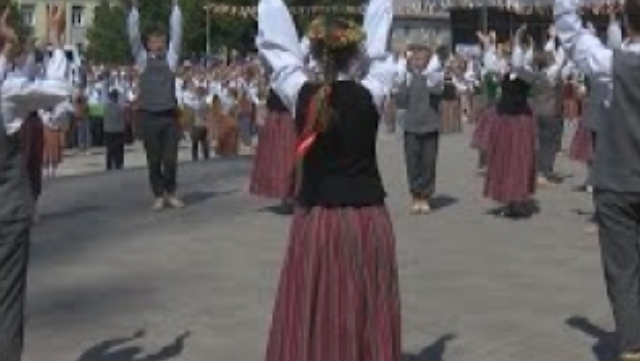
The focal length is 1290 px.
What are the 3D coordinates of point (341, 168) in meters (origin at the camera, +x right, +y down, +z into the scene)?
(0.09, -0.05, 5.51)

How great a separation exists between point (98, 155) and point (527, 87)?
14798 millimetres

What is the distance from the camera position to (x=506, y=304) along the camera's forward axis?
8.77 m

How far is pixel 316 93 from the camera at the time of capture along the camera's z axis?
212 inches

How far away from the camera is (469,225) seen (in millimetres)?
12673

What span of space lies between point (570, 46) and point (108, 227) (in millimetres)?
7239

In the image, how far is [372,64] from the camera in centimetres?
562

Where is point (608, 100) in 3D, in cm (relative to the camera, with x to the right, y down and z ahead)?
(143, -40, 634)

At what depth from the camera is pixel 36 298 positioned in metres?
9.34

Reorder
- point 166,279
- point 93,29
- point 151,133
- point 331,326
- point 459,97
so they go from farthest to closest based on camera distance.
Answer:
point 93,29, point 459,97, point 151,133, point 166,279, point 331,326

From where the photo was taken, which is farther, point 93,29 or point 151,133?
point 93,29

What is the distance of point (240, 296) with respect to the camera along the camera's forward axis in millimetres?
9193

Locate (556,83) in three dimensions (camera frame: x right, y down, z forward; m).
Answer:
(2.66, -1.09, 14.38)

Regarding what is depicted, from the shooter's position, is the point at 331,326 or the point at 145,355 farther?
the point at 145,355

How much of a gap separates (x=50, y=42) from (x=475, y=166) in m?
11.9

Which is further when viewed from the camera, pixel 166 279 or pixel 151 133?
pixel 151 133

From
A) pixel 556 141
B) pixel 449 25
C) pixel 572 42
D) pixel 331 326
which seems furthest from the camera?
pixel 449 25

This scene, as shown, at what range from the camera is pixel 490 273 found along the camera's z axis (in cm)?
998

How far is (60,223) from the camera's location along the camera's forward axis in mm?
13176

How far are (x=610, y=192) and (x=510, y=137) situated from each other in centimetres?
668

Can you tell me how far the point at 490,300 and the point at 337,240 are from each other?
3647mm

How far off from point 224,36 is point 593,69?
64.6 metres

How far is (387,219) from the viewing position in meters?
5.60
